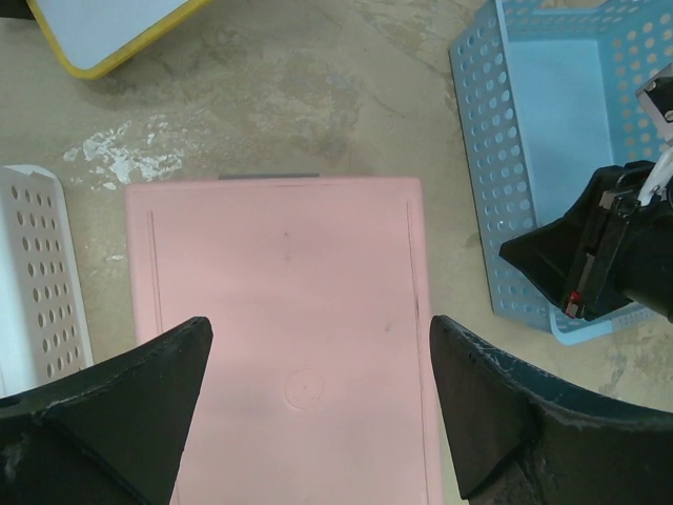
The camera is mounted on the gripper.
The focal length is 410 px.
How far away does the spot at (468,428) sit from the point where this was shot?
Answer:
0.104 metres
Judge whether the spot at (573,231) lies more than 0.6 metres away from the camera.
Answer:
no
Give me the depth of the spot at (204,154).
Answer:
0.320 metres
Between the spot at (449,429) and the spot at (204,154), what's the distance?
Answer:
0.276 metres
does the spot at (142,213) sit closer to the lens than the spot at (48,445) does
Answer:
no
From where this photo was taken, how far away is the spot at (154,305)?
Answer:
0.230 metres
